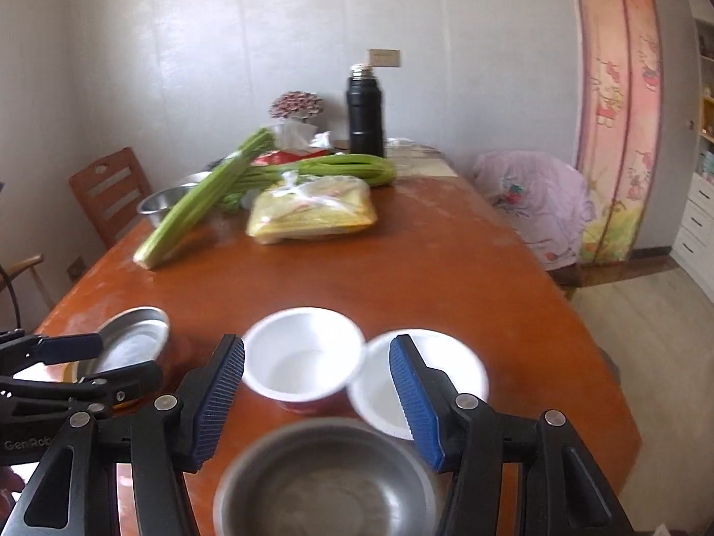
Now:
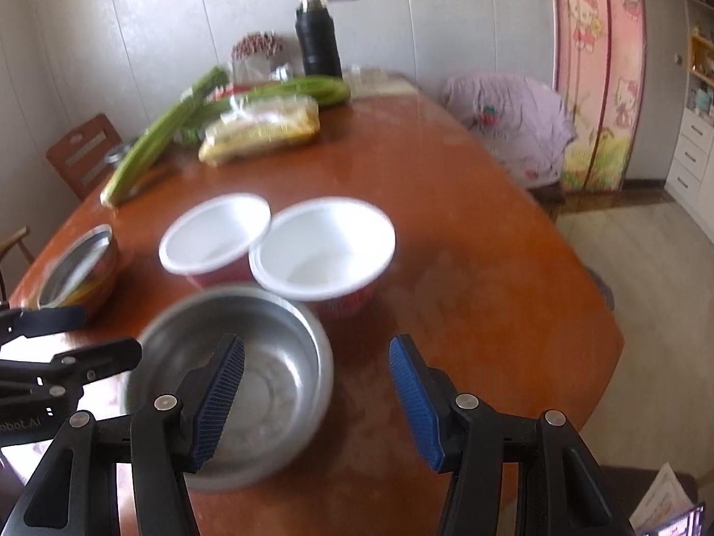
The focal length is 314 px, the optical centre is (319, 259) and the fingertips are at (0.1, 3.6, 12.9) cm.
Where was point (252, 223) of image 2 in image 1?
[334, 342]
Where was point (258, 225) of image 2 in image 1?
[348, 352]
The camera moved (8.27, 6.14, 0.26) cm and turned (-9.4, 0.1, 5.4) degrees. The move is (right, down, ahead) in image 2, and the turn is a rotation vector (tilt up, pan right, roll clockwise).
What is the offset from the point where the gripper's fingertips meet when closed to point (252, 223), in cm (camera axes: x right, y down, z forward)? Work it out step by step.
Match in image 1: (334, 342)
Lens distortion: small
Corrected for the turn = (334, 342) rotated by (9.4, -0.1, -5.4) degrees = (338, 287)
Shift in x = 338 - 252 = 86 px
Pixels from centre = 338 - 319 = 19 px
Depth = (focal length * move right - pixels from centre * move ahead) / shift = (314 * 8.27 - 19 * 0.26) / 86 = (2596.78 - 4.94) / 86 = 2591.84 / 86 = 30.1 cm
Right of the camera: about -6.6 cm
Down from the camera: about -3.5 cm
From the fingertips = (right, down, depth) - fingertips = (-6.6, -3.5, 30.1) - (0.1, 3.6, 12.9) = (-6.7, -7.1, 17.2) cm
Would the fingertips close on that exact spot? no
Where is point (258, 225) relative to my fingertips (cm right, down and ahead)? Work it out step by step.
Match in image 1: (348, 352)
Lens distortion: small
Corrected for the turn = (348, 352) rotated by (9.4, -0.1, -5.4) degrees = (352, 295)
Shift in x = 352 - 258 = 94 px
Pixels from centre = 352 - 319 = 33 px
Depth = (focal length * move right - pixels from centre * move ahead) / shift = (314 * 8.27 - 33 * 0.26) / 94 = (2596.78 - 8.58) / 94 = 2588.2 / 94 = 27.5 cm
Right of the camera = (x - centre x) * depth / focal length = (258 - 319) * 27.5 / 314 = -5.3 cm
Down from the camera = (y - centre y) * depth / focal length = (225 - 259) * 27.5 / 314 = -3.0 cm
From the fingertips = (right, down, depth) - fingertips = (-5.3, -3.0, 27.5) - (0.1, 3.6, 12.9) = (-5.4, -6.6, 14.6) cm
Would the fingertips close on that exact spot? no
